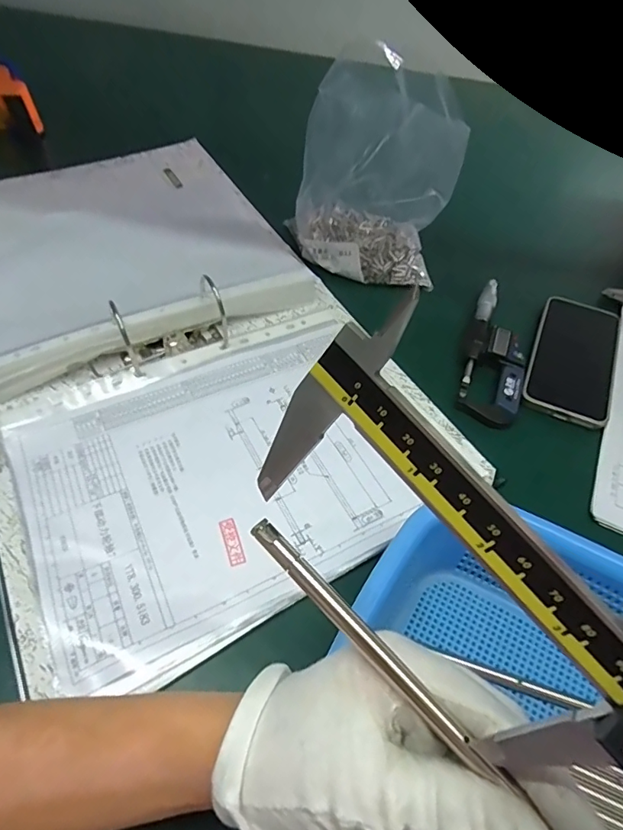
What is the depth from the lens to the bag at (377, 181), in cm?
49.8
